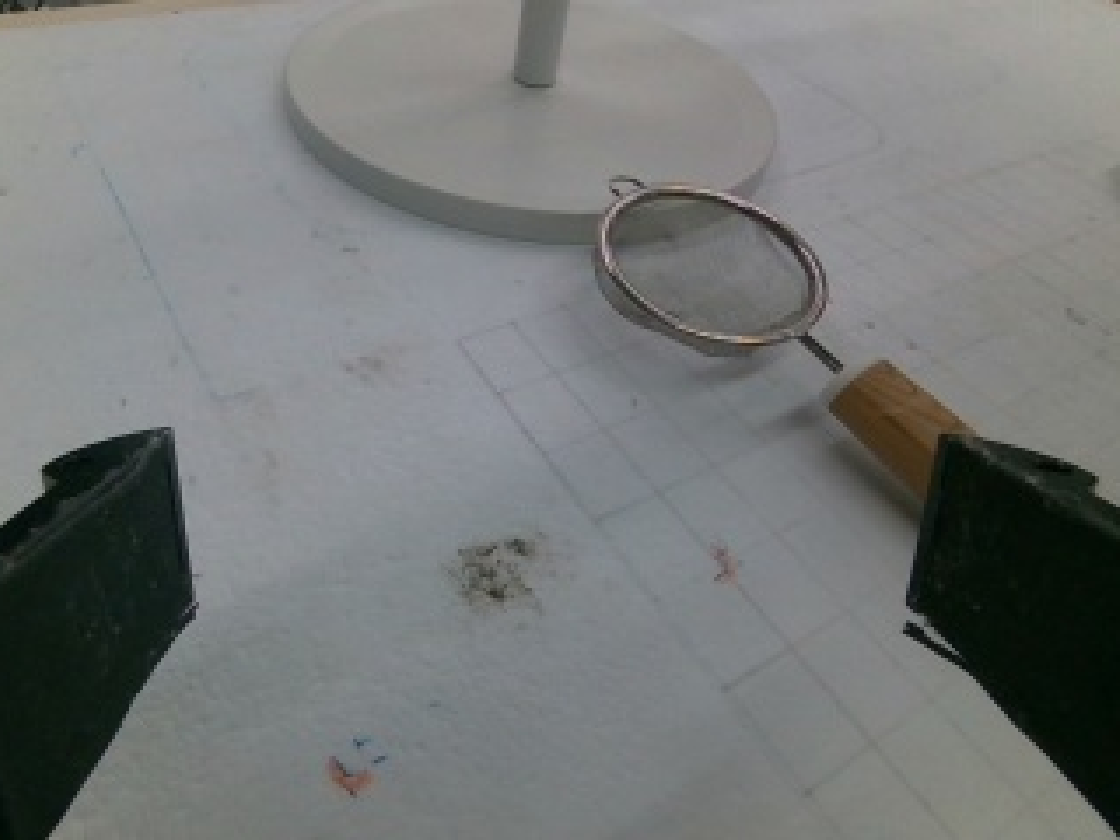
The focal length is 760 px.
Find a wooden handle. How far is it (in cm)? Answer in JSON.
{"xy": [887, 411], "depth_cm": 19.2}
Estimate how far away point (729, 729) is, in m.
0.157
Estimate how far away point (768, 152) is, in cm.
30.4
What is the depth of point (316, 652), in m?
0.159
